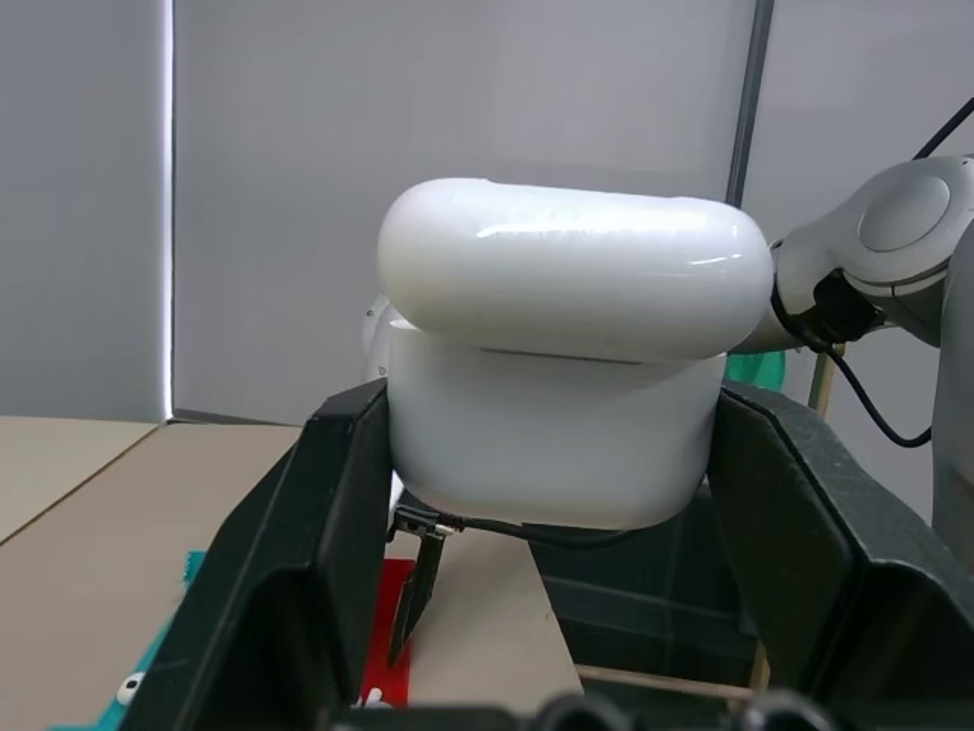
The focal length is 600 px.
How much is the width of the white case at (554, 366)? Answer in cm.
5.0

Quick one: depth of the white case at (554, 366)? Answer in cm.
8.6

